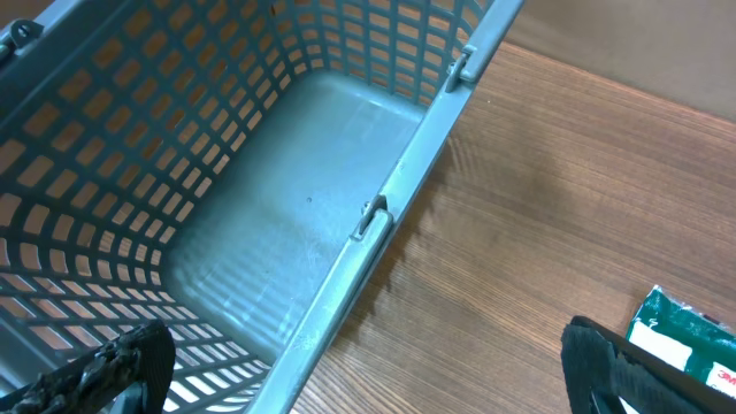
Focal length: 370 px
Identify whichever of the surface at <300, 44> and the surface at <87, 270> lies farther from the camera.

The surface at <300, 44>

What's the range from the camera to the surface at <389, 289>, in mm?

446mm

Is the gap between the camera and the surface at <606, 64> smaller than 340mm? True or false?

False

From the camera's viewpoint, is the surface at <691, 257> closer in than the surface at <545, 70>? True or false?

True

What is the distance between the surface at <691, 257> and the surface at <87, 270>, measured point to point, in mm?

646mm

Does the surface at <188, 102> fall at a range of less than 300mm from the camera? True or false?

False

